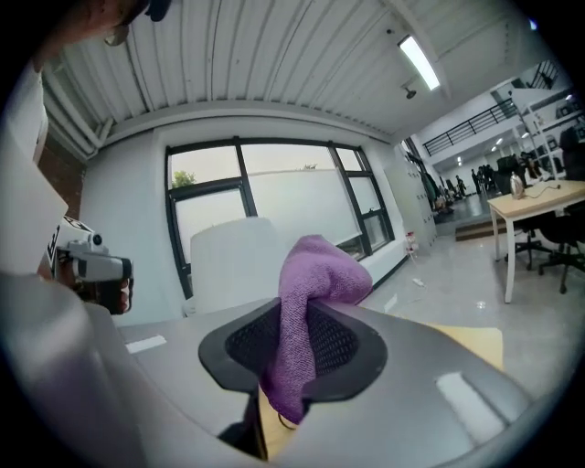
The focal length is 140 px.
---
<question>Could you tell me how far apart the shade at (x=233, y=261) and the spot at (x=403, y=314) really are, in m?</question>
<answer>A string stretched from the shade at (x=233, y=261) to the spot at (x=403, y=314) would measure 1.67 m.</answer>
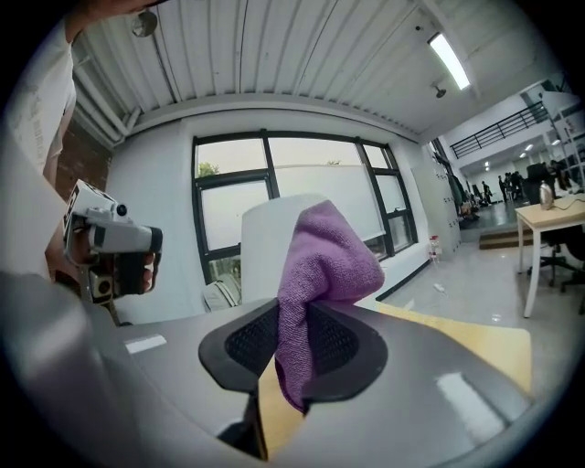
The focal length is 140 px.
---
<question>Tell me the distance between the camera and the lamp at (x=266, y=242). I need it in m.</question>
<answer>From the viewpoint of this photo, the lamp at (x=266, y=242) is 0.14 m away.</answer>
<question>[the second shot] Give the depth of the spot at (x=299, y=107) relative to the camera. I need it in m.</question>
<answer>The spot at (x=299, y=107) is at a depth of 1.44 m.</answer>
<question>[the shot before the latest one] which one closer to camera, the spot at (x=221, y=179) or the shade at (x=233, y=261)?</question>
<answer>Of the spot at (x=221, y=179) and the shade at (x=233, y=261), the shallower in depth is the shade at (x=233, y=261).</answer>
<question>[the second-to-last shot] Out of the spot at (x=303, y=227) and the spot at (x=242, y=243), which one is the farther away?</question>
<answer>Ranking the spot at (x=303, y=227) and the spot at (x=242, y=243) by depth, the farther comes out as the spot at (x=303, y=227).</answer>
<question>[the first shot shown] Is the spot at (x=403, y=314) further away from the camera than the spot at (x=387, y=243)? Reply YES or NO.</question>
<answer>NO.</answer>
